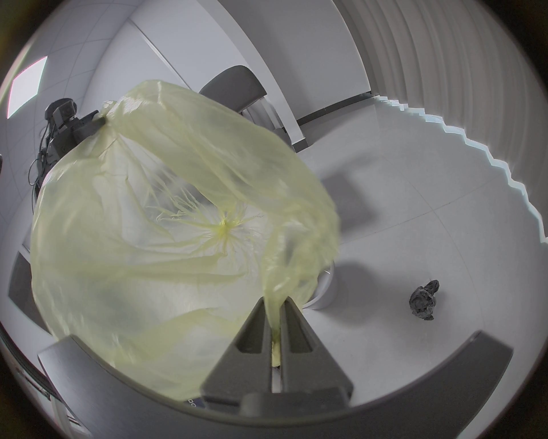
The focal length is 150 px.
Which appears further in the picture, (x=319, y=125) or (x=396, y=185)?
(x=319, y=125)

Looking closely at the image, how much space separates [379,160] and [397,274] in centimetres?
69.9

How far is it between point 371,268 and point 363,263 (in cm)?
3.8

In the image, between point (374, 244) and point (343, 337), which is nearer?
point (343, 337)

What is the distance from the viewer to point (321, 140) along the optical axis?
125.3cm

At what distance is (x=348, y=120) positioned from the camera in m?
1.251

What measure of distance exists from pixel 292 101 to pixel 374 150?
128.5cm

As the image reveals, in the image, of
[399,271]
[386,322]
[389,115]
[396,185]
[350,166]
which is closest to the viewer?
[386,322]

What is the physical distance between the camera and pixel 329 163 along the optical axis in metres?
0.995

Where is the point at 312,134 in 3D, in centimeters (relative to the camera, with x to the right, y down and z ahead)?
(40.4, -91.8, 143.3)

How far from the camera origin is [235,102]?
1.826ft

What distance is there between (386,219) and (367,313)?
40.4cm

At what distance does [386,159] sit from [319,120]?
3.994 ft

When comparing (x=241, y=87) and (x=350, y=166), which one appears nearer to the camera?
(x=241, y=87)

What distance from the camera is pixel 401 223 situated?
51.4cm

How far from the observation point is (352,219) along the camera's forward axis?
2.165 ft

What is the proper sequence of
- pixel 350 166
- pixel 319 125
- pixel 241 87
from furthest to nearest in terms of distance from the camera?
pixel 319 125 → pixel 350 166 → pixel 241 87

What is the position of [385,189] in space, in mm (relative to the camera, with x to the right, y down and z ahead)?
(571, -157, 647)

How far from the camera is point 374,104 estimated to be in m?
1.231

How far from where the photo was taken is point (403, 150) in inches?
27.76

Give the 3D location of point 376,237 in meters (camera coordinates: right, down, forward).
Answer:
(0.430, 0.073, 0.551)

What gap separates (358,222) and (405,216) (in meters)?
0.223

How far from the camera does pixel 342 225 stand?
670mm
